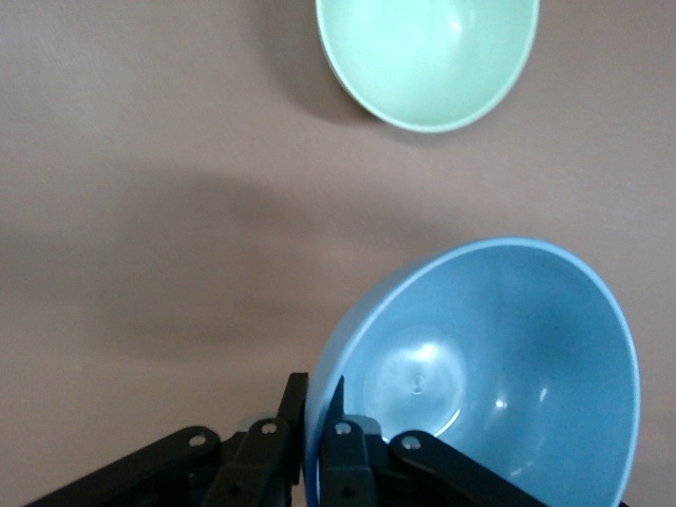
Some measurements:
### Looking at this photo, what's the depth of the paler mint bowl located at (428, 53)?
Approx. 274 mm.

### Which is closer to where the photo was taken from, the spot at pixel (67, 323) or the blue bowl located at (507, 360)?
The blue bowl located at (507, 360).

### Which is farther away in this picture, the spot at pixel (544, 80) or the spot at pixel (71, 187)?
The spot at pixel (544, 80).

### what depth is the spot at pixel (69, 325) at
Approx. 273 mm.

### Is the spot at pixel (397, 76) in excess of 180 mm from the lens?
Yes.

### Distance, the spot at pixel (81, 109) to the blue bowl located at (507, 360)?
Approx. 272 mm.

